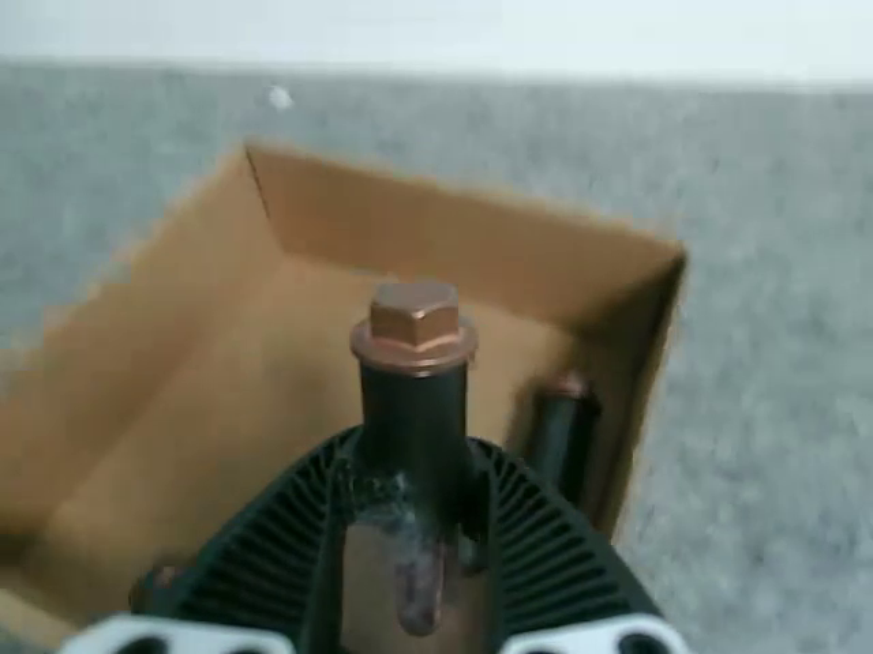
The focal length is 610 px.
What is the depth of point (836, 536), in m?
0.17
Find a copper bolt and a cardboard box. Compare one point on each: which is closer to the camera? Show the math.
Copper bolt: pixel (416, 334), depth ≈ 9.0 cm
Cardboard box: pixel (180, 387), depth ≈ 21.0 cm
Depths: 9.0 < 21.0
Answer: copper bolt
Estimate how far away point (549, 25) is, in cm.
31.0
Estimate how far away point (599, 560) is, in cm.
8.9
